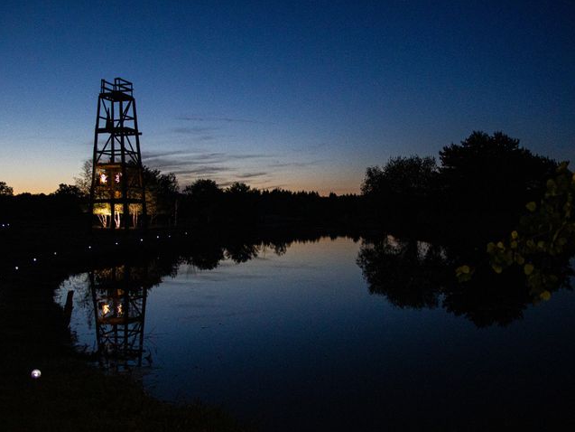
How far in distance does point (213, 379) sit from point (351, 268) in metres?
24.7

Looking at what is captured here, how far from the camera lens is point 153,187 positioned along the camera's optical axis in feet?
210

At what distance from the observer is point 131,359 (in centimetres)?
1433

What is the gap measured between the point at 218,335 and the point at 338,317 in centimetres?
596

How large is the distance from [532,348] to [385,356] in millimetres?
5372

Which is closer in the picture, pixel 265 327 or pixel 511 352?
pixel 511 352

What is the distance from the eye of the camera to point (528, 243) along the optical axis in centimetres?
292

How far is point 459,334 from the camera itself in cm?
1786

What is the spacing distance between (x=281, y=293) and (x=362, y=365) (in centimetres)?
1262

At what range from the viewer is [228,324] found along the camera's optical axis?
1920cm

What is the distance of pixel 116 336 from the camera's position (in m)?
17.0

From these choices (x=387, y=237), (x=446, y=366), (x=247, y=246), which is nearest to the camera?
(x=446, y=366)

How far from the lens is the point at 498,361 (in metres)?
14.7

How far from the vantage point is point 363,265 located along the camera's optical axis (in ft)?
126

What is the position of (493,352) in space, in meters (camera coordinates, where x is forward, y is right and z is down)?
(15.65, 7.02, 4.64)

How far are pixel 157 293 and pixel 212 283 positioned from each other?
484 cm

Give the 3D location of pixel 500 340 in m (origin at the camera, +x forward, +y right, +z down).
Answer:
(17.04, 7.91, 4.61)

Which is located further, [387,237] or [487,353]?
[387,237]

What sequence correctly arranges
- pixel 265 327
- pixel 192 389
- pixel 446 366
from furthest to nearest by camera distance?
1. pixel 265 327
2. pixel 446 366
3. pixel 192 389

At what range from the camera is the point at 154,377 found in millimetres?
12816

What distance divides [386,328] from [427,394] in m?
6.79

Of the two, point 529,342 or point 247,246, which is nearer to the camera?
point 529,342

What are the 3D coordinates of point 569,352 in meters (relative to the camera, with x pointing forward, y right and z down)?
(15.73, 9.66, 4.66)
